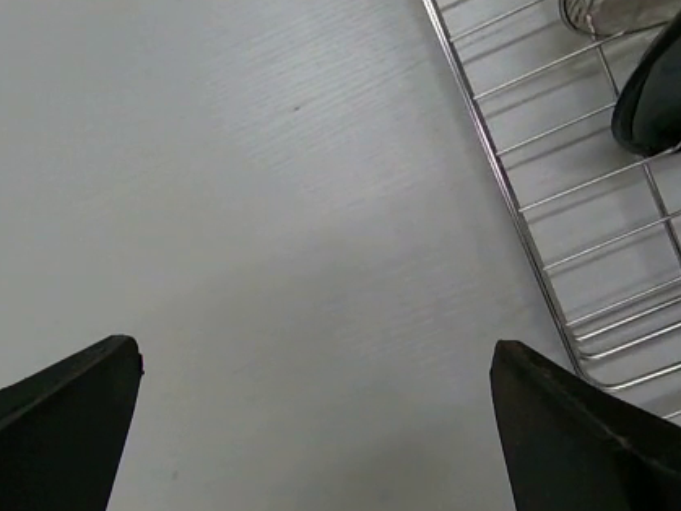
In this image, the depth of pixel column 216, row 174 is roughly 35.1 cm.
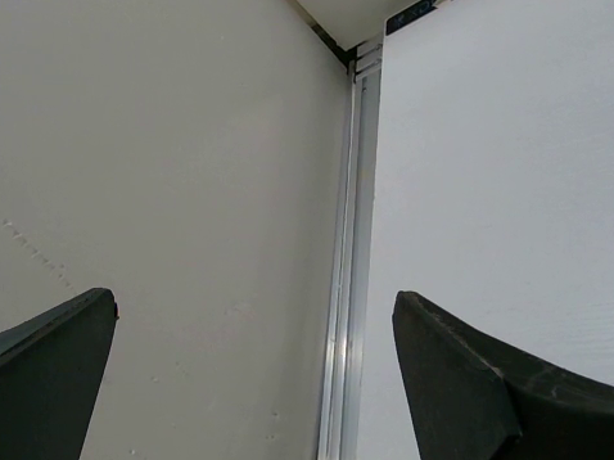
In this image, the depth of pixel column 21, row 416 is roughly 9.2 cm.
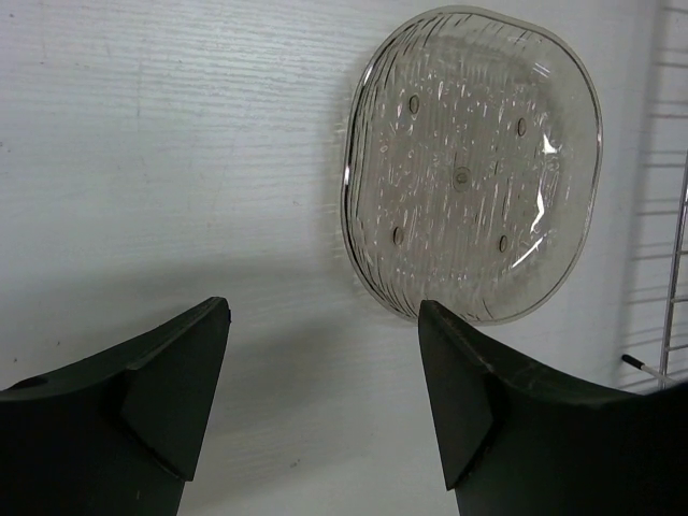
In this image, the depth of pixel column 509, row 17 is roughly 21.2 cm.
